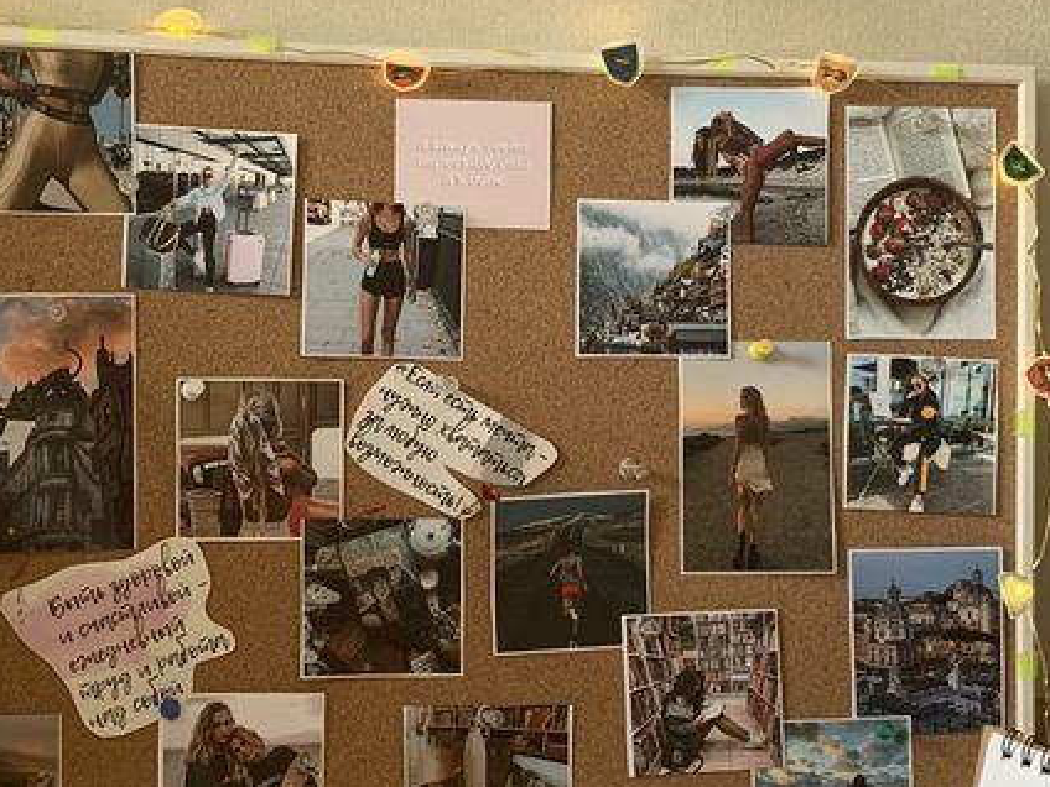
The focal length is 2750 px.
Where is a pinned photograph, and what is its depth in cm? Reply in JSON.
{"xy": [53, 424], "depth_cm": 115.1}
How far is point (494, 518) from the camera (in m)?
1.183
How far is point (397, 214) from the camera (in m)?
1.175
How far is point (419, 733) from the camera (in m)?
1.181
